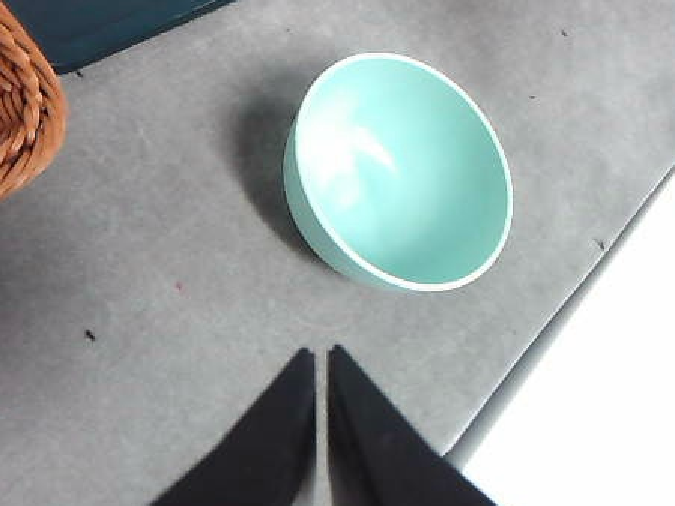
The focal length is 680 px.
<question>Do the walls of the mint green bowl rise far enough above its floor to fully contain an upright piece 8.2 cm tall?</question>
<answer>No.</answer>
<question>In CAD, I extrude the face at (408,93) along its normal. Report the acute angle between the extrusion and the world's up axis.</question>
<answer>62 degrees.</answer>
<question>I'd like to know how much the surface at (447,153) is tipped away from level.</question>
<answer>59 degrees.</answer>
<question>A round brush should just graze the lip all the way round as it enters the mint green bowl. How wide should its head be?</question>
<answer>11.4 cm.</answer>
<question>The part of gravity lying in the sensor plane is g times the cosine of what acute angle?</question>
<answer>58 degrees.</answer>
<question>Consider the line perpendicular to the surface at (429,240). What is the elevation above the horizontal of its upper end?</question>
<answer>27 degrees.</answer>
